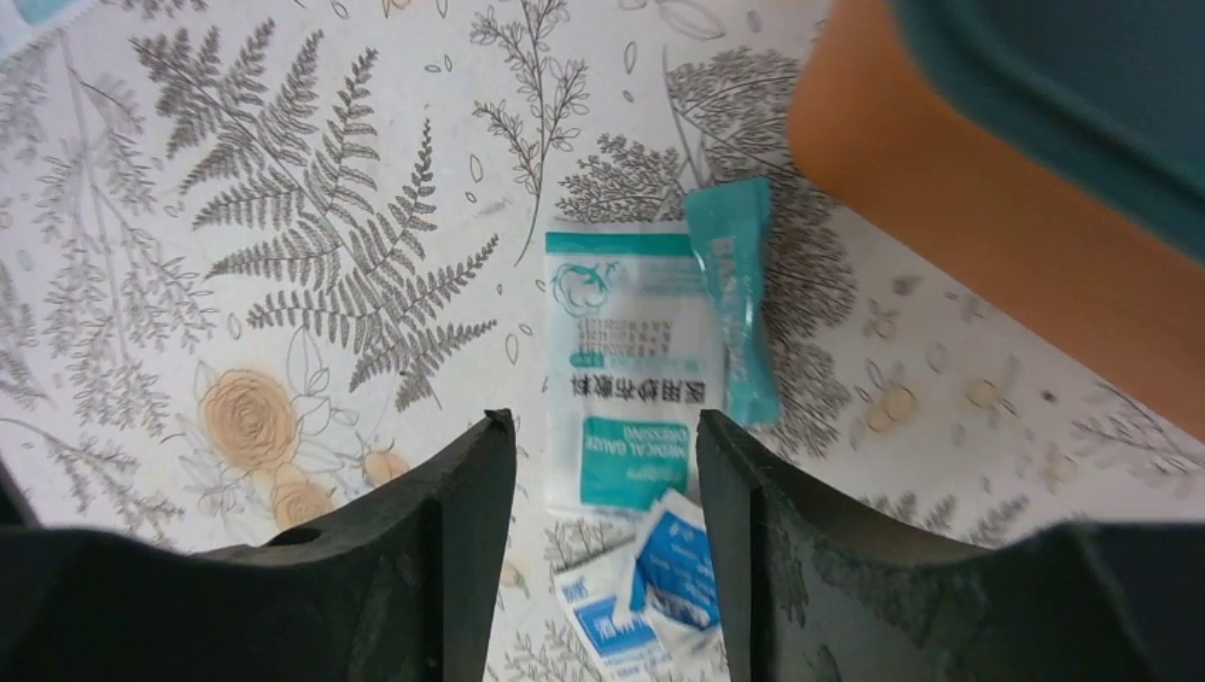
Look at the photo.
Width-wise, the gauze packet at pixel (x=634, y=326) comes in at 57 millimetres.
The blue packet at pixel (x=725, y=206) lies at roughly 179 millimetres from the camera.
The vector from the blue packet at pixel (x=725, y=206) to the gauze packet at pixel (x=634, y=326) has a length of 46 millimetres.
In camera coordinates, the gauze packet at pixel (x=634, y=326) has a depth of 197 millimetres.
